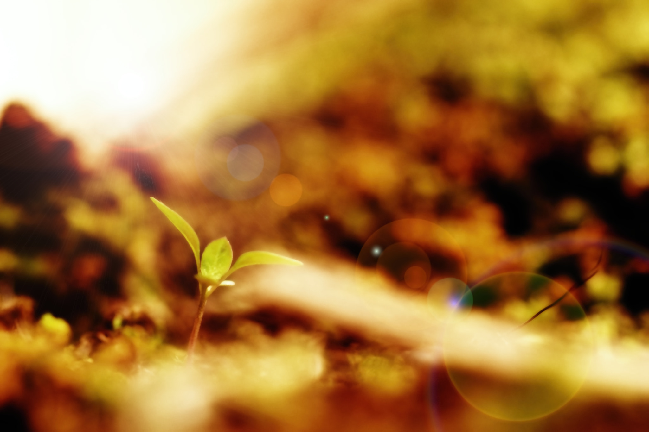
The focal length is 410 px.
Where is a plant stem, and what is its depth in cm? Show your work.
Position in the image: (196, 322)
Edges: (188, 363), (204, 286)
Span in pixels = sqrt((204 - 188)^2 + (363 - 286)^2) = 79 px
True span ≈ 1.8 cm
Distance from the camera = focal length * true span / span in pixels = 410 * 1.8 / 79 = 9.3 cm
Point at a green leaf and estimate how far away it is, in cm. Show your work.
Position in the image: (261, 259)
Edges: (234, 263), (300, 261)
Span in pixels = sqrt((300 - 234)^2 + (263 - 261)^2) = 66 px
True span ≈ 1.5 cm
Distance from the camera = focal length * true span / span in pixels = 410 * 1.5 / 66 = 9.3 cm
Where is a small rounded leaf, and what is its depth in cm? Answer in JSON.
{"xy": [216, 259], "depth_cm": 9.3}
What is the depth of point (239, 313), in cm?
14.4
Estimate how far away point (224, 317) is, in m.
0.143
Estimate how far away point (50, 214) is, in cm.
13.8
